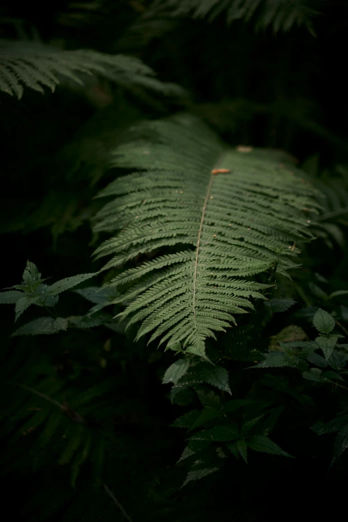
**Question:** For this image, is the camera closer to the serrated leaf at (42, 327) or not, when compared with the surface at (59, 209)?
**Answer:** Yes.

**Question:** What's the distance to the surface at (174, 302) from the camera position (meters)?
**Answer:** 0.404 m or so.

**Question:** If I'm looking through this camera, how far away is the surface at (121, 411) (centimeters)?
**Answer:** Around 51.0 cm.

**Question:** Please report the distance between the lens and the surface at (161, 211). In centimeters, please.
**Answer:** The surface at (161, 211) sits about 50.0 cm away.

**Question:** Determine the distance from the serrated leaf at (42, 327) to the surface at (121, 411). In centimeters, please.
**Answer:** I'd say 13.8 cm.

